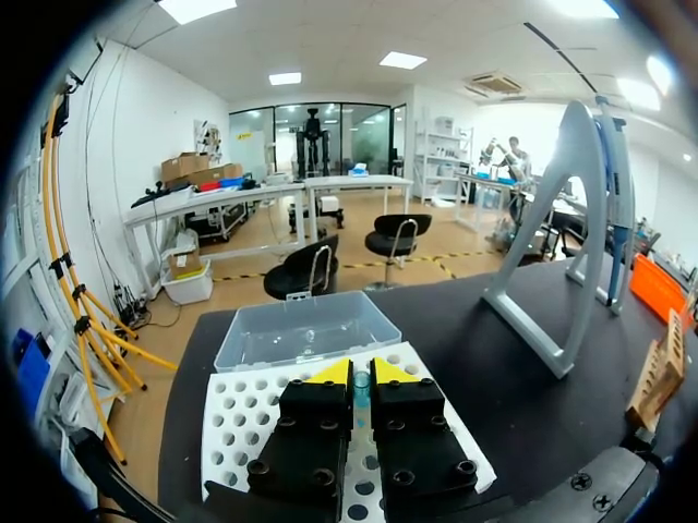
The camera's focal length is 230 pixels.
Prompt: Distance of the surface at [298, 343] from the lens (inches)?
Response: About 8.2 in.

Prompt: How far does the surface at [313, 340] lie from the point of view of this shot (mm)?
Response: About 213 mm.

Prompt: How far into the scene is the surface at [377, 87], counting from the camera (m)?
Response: About 3.890 m.

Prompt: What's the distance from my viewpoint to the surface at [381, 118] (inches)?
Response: About 188.9 in.

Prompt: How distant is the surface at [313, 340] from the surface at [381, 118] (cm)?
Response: About 604.6 cm.

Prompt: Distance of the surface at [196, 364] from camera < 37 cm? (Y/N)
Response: Y.

